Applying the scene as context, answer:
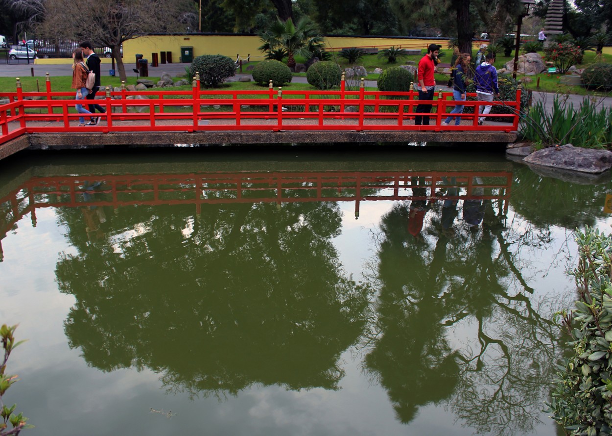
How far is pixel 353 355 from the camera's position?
16.6 feet

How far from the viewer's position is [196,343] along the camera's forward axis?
16.9 ft

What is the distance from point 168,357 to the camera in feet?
16.2

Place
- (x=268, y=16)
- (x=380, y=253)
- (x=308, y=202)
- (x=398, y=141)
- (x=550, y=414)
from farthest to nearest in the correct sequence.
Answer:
1. (x=268, y=16)
2. (x=398, y=141)
3. (x=308, y=202)
4. (x=380, y=253)
5. (x=550, y=414)

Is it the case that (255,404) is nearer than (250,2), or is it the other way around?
(255,404)

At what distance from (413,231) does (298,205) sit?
200 cm

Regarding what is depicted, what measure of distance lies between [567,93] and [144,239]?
9396 mm

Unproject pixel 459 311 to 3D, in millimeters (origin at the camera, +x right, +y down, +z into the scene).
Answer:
(1580, 961, 5902)

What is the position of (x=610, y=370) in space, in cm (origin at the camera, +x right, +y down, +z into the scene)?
(158, 79, 297)

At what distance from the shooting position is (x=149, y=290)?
242 inches

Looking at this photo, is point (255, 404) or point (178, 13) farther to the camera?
point (178, 13)

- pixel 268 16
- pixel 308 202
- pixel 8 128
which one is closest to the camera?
pixel 308 202

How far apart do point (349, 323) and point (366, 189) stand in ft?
16.2

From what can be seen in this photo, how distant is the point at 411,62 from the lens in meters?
27.5

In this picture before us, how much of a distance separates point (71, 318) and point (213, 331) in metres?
1.44

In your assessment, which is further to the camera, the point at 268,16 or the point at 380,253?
the point at 268,16

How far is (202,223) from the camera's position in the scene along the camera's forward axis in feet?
27.1

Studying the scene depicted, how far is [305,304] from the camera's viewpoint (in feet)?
19.4

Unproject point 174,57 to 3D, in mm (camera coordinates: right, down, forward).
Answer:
(-6941, -8421, 30062)

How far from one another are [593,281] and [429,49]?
30.8 ft

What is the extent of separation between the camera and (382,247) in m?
7.49

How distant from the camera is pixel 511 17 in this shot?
2355 cm

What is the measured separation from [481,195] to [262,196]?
3844 mm
